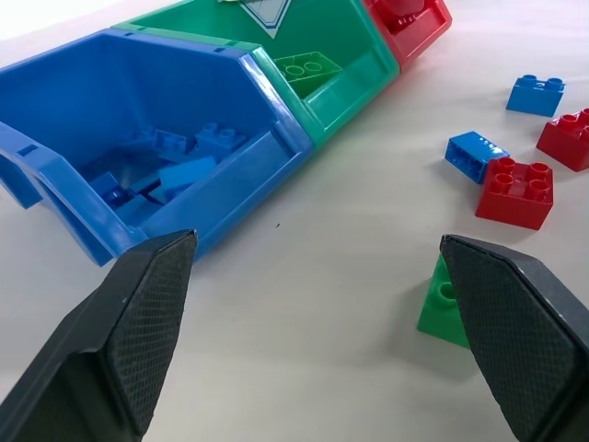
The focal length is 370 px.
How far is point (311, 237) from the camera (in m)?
0.207
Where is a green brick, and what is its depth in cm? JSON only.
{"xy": [440, 321], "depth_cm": 14.6}
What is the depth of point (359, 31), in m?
0.276
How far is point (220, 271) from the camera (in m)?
0.196
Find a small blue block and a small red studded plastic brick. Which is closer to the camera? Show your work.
Small blue block: at (537, 97), depth ≈ 26.9 cm
Small red studded plastic brick: at (516, 197), depth ≈ 18.7 cm
Depths: 18.7 < 26.9
Answer: small red studded plastic brick
